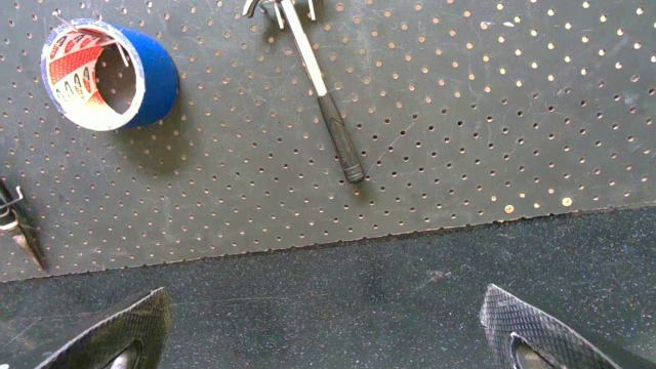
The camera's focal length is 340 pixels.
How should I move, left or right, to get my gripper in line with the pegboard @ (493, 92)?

right

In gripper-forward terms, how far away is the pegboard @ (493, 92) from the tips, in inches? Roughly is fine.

about 9 inches

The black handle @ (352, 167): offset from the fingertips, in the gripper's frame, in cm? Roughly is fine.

right 2 centimeters, then down 6 centimeters, then forward 22 centimeters

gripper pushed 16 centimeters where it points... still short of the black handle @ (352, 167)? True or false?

true

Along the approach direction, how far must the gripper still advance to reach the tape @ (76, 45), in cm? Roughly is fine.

about 23 centimeters

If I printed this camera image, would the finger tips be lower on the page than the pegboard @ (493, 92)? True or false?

true

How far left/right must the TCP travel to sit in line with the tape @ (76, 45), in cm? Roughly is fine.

left 22 centimeters

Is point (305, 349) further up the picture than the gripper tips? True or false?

false

